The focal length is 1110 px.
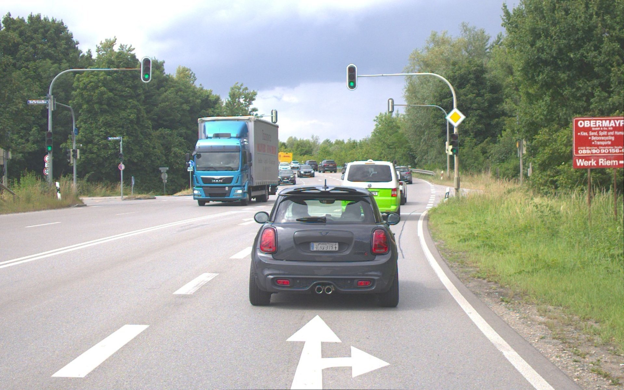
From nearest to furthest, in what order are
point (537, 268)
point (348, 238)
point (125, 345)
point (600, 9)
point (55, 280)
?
point (125, 345) → point (348, 238) → point (55, 280) → point (537, 268) → point (600, 9)

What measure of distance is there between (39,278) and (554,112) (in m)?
28.8

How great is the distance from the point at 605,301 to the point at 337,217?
3.49m

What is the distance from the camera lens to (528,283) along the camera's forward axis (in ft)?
50.8

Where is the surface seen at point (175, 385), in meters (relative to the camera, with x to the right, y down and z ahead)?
(-0.98, 1.41, 8.10)

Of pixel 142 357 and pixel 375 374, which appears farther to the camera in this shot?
pixel 142 357

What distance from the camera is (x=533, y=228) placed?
24.7m

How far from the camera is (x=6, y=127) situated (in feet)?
160

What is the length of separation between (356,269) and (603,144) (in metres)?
12.5

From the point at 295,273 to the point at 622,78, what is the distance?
2967 cm

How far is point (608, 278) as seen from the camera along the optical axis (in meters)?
14.9

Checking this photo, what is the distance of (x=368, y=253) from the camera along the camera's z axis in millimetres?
12182

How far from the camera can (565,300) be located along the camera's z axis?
44.1ft

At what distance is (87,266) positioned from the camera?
1823 centimetres

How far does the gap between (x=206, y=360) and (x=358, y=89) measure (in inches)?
1457

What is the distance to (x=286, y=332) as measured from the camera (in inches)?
428

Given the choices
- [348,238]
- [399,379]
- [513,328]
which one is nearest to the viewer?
[399,379]

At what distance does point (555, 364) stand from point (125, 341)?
12.6ft

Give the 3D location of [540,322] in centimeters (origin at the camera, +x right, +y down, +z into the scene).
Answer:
(248, 140, 1195)

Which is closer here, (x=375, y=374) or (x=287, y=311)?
(x=375, y=374)

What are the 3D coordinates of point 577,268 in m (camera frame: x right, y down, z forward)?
(3.86, 1.11, 16.07)

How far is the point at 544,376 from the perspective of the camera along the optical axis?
864 centimetres

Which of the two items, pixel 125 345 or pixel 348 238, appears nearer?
pixel 125 345
